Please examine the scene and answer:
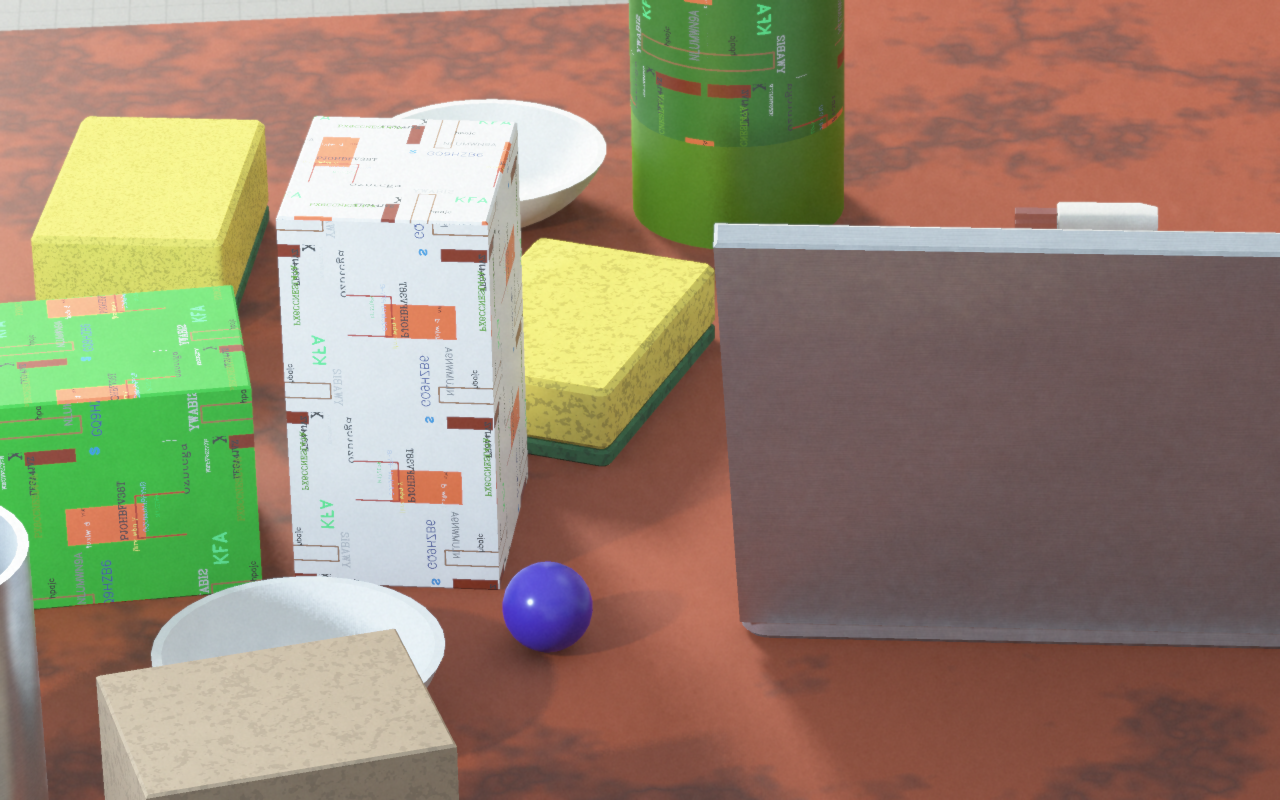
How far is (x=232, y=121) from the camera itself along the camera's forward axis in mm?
1906

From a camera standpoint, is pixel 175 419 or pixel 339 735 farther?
pixel 175 419

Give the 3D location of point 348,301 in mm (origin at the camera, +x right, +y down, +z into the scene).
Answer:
(-89, -30, 1640)

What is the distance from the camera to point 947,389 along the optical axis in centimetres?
152.9

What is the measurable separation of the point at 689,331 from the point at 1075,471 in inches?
10.66

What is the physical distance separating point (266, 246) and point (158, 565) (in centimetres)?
25.4

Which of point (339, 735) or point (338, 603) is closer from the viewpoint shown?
point (339, 735)

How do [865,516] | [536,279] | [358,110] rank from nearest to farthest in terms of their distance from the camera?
[865,516], [536,279], [358,110]

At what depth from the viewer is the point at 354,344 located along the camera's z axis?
5.402 ft

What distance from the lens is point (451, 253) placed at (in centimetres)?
162.9

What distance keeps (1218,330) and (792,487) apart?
0.150 metres

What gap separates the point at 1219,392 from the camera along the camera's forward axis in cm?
152.3

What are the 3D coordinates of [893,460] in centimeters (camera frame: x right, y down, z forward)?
(7.4, 1.8, 156.3)

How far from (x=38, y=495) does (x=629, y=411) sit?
0.212 metres

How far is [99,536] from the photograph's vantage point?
1.667m

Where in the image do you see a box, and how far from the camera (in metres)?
[404, 350], 1.646 metres

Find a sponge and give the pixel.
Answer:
(606, 343)

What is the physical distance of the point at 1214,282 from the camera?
4.840 feet

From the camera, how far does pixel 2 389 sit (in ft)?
5.419
